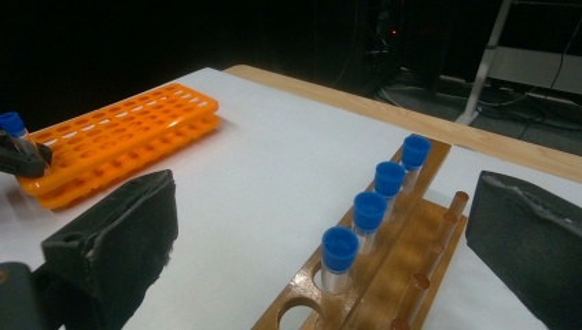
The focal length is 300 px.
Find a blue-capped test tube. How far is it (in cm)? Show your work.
Position in the image: (341, 244)
Edge pixels: (323, 259), (354, 260)
Apparent size = √((354 − 323)² + (260 − 259)²) = 31 px
Physical size ≈ 1.3 cm
Depth = focal length × physical size ÷ apparent size = 300 × 1.3 ÷ 31 = 12.6 cm
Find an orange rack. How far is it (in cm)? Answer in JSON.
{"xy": [110, 140], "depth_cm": 35.9}
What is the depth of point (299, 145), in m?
0.416
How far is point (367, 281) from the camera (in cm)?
16.2
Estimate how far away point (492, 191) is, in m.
0.075
